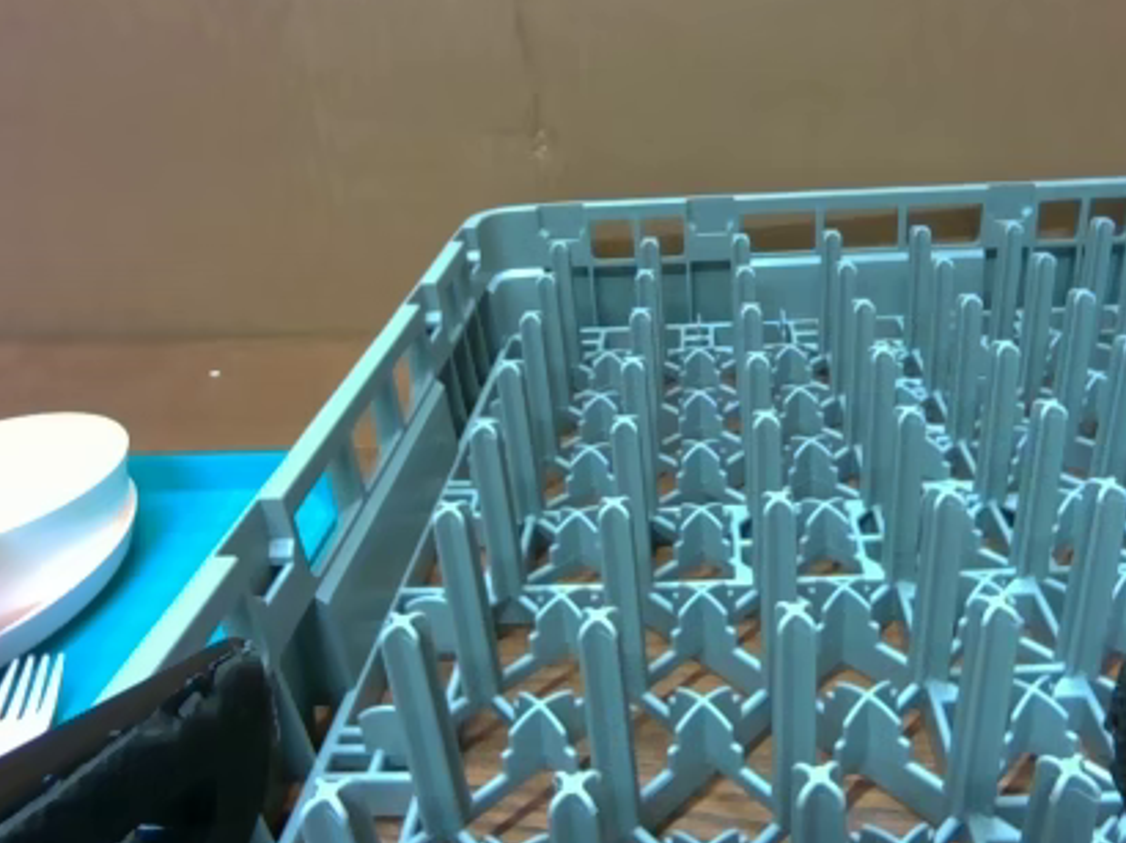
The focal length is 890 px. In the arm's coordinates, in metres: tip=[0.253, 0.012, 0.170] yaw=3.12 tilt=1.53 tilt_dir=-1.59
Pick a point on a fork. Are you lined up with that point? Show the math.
Fork: at (26, 701)
Where the gripper would land if lowered straight down: below the image
Gap right in the image: about -0.258 m
Gap up in the image: about 0.164 m
Image right, in the arm's axes = (cos(yaw), sin(yaw)) = (cos(3.12), sin(3.12)) = (-1.000, 0.022)
Image up, in the arm's axes = (-sin(yaw), cos(yaw)) = (-0.022, -1.000)
Move = gap right * image right + gap up * image up = -0.258 * (-1.000, 0.022) + 0.164 * (-0.022, -1.000) = (0.254, -0.170) m
Target = tip + move = (0.253, 0.012) + (0.254, -0.170) = (0.507, -0.158) m
Length of the move = sqrt(0.254^2 + (-0.170)^2) = 0.306 m
Lined up (within 0.02 m)? 0.306 >= 0.02, so no
